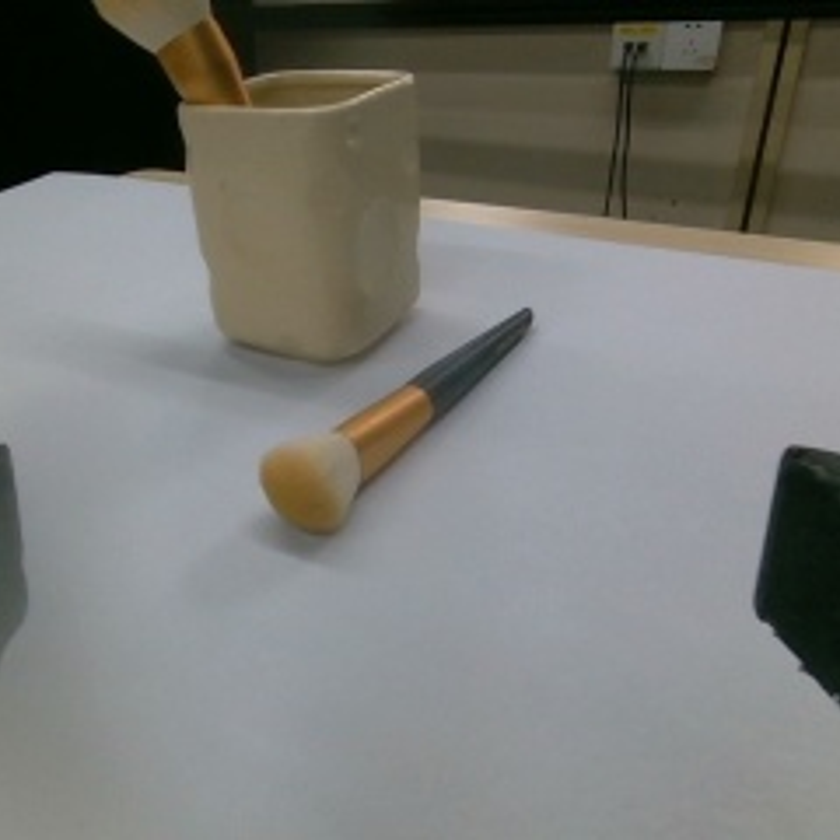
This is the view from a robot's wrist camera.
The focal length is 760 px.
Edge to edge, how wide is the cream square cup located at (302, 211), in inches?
About 3.8 in across.
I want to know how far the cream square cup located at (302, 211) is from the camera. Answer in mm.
Roughly 292 mm from the viewpoint.
